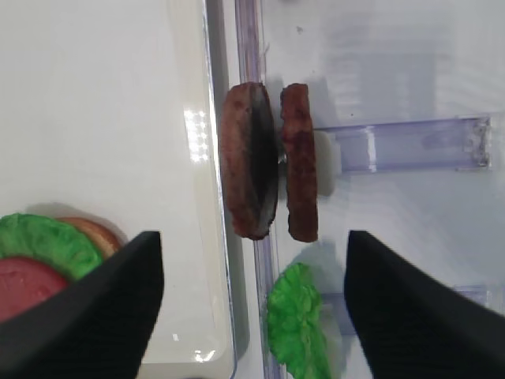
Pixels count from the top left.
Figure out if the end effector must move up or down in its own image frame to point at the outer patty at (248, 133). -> up
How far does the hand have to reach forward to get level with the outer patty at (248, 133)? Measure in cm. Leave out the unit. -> 8.5
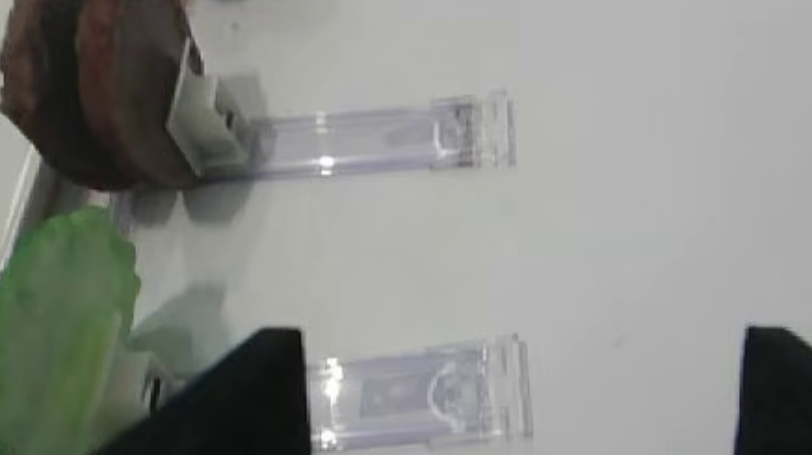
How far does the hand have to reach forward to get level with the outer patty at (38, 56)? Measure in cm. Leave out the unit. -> 23.0
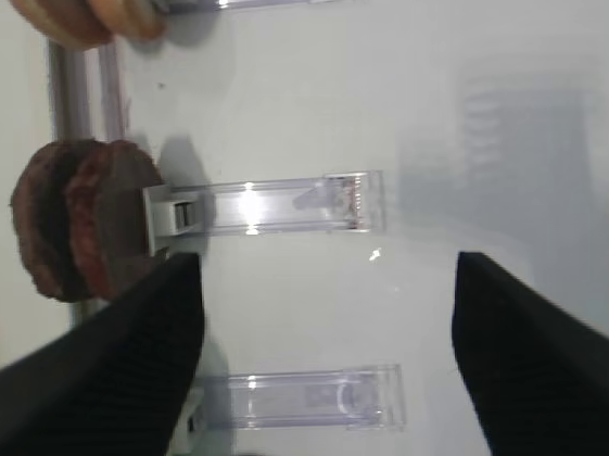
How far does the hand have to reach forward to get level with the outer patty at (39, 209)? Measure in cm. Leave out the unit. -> 13.8
